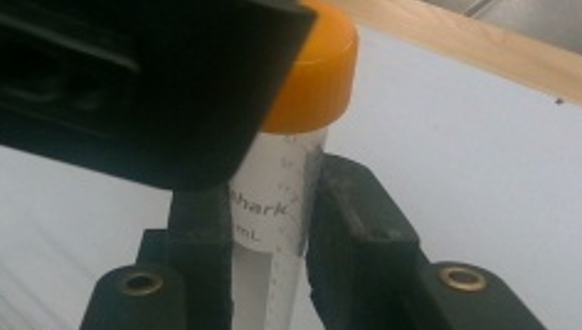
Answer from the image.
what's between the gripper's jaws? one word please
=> tube
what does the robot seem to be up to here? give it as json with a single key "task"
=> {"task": "gripping a capped plastic tube"}
Next, the distance between the orange cap @ (316, 77) and point (499, 168). (Unit: inches)
=> Straight line: 9.9 in.
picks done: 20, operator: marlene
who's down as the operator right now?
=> the operator is marlene.
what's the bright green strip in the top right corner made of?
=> the strip there isn't green, it's light brown and looks like wood.
Which is closer to the camera if you compare point (418, 176) and the orange cap @ (316, 77)?
=> The orange cap @ (316, 77), I think.
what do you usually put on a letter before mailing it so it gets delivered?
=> a stamp and an address
